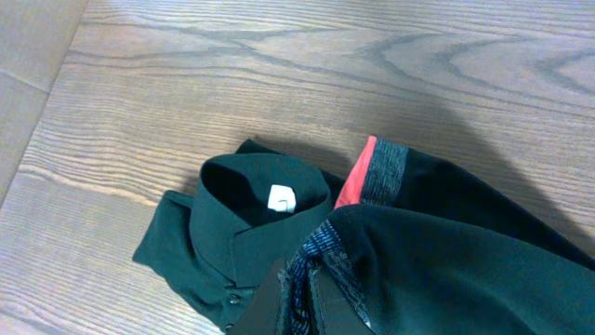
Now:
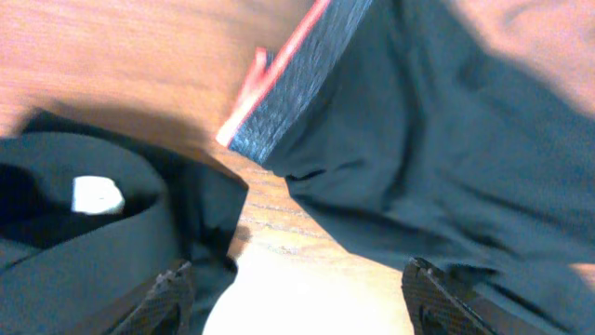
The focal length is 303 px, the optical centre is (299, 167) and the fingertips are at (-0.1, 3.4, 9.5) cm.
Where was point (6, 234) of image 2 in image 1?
[235, 214]
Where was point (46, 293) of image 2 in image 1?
[253, 256]
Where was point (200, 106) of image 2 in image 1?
[351, 143]
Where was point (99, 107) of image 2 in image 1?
[281, 140]
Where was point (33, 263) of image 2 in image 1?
[248, 235]
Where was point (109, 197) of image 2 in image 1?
[289, 200]
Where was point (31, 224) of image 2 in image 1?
[245, 211]
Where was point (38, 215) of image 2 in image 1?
[250, 206]
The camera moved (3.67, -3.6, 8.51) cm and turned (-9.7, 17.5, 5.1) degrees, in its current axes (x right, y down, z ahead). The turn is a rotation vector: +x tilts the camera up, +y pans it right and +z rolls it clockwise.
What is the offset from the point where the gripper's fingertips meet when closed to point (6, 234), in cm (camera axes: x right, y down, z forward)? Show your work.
Same point in image 1: (235, 214)
Lens distortion: small
With the camera's turn undone = (235, 214) rotated by (9.7, -17.5, -5.1) degrees = (133, 175)
Disparity in x = 133 - 6 = 127 px
Pixels from centre = 133 - 299 = -166 px
Depth = (focal length · move right - pixels from centre · move ahead) / disparity = (303 · 3.67 - (-166) · 8.51) / 127 = (1112.01 - (-1412.66)) / 127 = 2524.67 / 127 = 19.9 cm
Right of the camera ≈ -19.5 cm
Down from the camera ≈ 4.5 cm
Offset = (right, down, depth) - fingertips = (-19.5, 4.5, 19.9) - (-0.1, 3.4, 9.5) = (-19.4, 1.1, 10.4) cm
Between the fingers? no
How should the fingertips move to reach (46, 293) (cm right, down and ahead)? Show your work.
Same point in image 1: (253, 256)
Lens distortion: small
With the camera's turn undone = (253, 256) rotated by (9.7, -17.5, -5.1) degrees = (161, 216)
Disparity in x = 161 - 46 = 115 px
Pixels from centre = 161 - 299 = -138 px
Depth = (focal length · move right - pixels from centre · move ahead) / disparity = (303 · 3.67 - (-138) · 8.51) / 115 = (1112.01 - (-1174.38)) / 115 = 2286.39 / 115 = 19.9 cm
Right of the camera ≈ -16.9 cm
Down from the camera ≈ 8.3 cm
Offset = (right, down, depth) - fingertips = (-16.9, 8.3, 19.9) - (-0.1, 3.4, 9.5) = (-16.8, 4.9, 10.4) cm
Between the fingers? no
